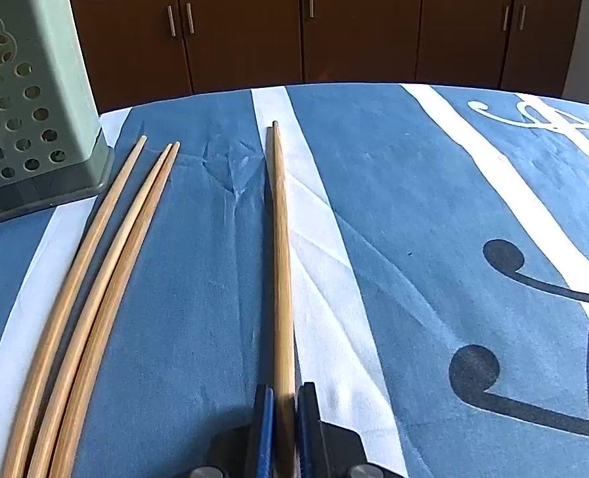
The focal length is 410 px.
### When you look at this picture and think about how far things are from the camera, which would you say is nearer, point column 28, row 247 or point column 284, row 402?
It's point column 284, row 402.

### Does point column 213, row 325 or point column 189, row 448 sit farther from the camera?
Point column 213, row 325 is further away.

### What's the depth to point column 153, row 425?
Around 11.7 centimeters.

